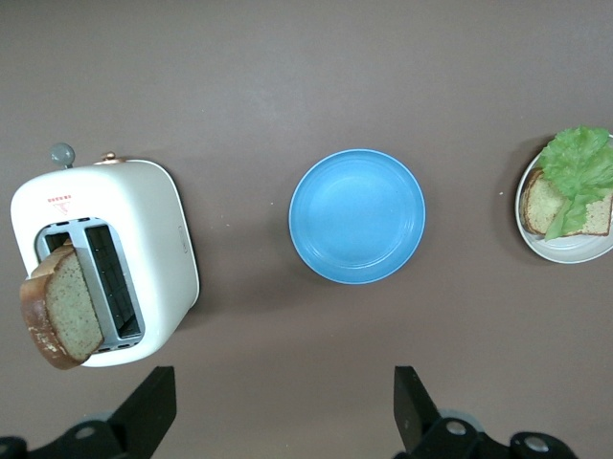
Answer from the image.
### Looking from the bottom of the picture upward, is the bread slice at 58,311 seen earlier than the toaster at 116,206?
yes

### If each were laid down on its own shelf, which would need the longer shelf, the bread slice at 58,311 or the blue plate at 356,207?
the blue plate

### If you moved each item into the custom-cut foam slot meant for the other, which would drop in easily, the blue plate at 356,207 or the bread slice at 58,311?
the bread slice

